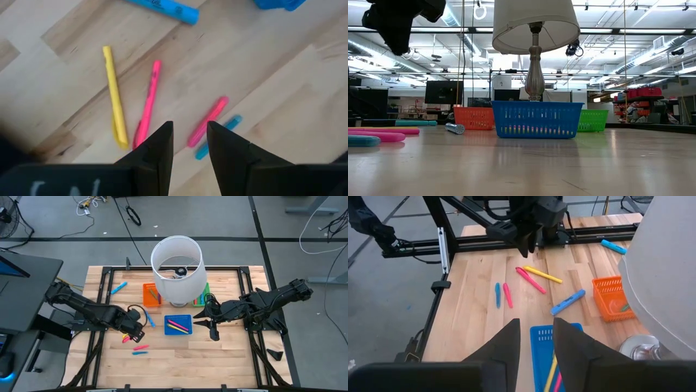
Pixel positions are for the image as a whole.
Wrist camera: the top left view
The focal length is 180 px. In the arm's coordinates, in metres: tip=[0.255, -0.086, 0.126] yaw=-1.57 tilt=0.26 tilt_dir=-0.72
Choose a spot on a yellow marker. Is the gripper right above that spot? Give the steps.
Yellow marker: pixel (115, 95)
Going straight down, the gripper lands at: (165, 99)
Gap right in the picture ≈ -0.065 m
Gap up in the picture ≈ 0.007 m
Picture right, in the arm's axes = (cos(yaw), sin(yaw)) = (cos(-1.57), sin(-1.57)) = (0.001, -1.000)
Picture up, in the arm's axes = (-sin(yaw), cos(yaw)) = (1.000, 0.001)
Move = gap right * picture right + gap up * picture up = -0.065 * (0.001, -1.000) + 0.007 * (1.000, 0.001) = (0.007, 0.065) m
Target = tip + move = (0.255, -0.086) + (0.007, 0.065) = (0.262, -0.021) m
Length of the move = sqrt(0.007^2 + 0.065^2) = 0.065 m
Lined up (within 0.02 m)? 0.065 >= 0.02, so no
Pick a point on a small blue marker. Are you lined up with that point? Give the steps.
Small blue marker: pixel (232, 122)
Going straight down, the gripper lands at: (165, 99)
Gap right in the picture ≈ 0.098 m
Gap up in the picture ≈ -0.037 m
Picture right, in the arm's axes = (cos(yaw), sin(yaw)) = (cos(-1.57), sin(-1.57)) = (0.001, -1.000)
Picture up, in the arm's axes = (-sin(yaw), cos(yaw)) = (1.000, 0.001)
Move = gap right * picture right + gap up * picture up = 0.098 * (0.001, -1.000) + (-0.037) * (1.000, 0.001) = (-0.037, -0.098) m
Target = tip + move = (0.255, -0.086) + (-0.037, -0.098) = (0.218, -0.184) m
Length of the move = sqrt((-0.037)^2 + (-0.098)^2) = 0.105 m
Lined up (within 0.02 m)? 0.105 >= 0.02, so no
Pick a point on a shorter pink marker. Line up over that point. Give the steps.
Shorter pink marker: pixel (216, 108)
Going straight down, the gripper lands at: (165, 99)
Gap right in the picture ≈ 0.071 m
Gap up in the picture ≈ -0.014 m
Picture right, in the arm's axes = (cos(yaw), sin(yaw)) = (cos(-1.57), sin(-1.57)) = (0.001, -1.000)
Picture up, in the arm's axes = (-sin(yaw), cos(yaw)) = (1.000, 0.001)
Move = gap right * picture right + gap up * picture up = 0.071 * (0.001, -1.000) + (-0.014) * (1.000, 0.001) = (-0.014, -0.071) m
Target = tip + move = (0.255, -0.086) + (-0.014, -0.071) = (0.241, -0.157) m
Length of the move = sqrt((-0.014)^2 + (-0.071)^2) = 0.072 m
Lined up before the move (within 0.02 m)? 0.072 >= 0.02, so no
